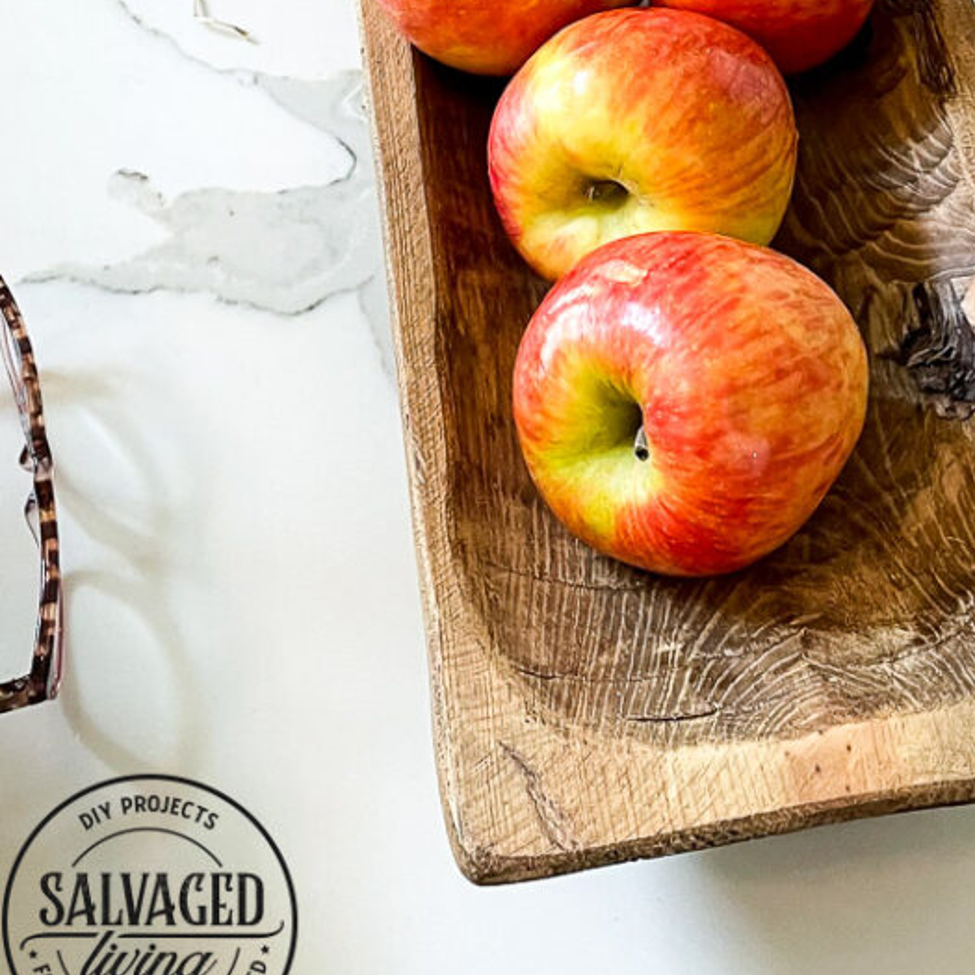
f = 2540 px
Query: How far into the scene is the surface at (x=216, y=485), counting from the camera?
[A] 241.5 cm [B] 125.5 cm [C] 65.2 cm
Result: C
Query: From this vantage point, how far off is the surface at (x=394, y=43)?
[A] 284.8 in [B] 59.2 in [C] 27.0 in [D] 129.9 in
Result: C
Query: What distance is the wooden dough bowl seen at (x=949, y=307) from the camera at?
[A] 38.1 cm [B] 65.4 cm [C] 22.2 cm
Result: B
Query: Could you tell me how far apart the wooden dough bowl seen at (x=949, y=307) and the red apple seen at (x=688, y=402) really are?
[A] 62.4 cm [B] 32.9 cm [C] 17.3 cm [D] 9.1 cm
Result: D
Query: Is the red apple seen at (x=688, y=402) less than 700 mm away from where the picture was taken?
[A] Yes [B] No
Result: A
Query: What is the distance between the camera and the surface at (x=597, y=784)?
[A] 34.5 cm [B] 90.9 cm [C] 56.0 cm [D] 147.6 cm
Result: C
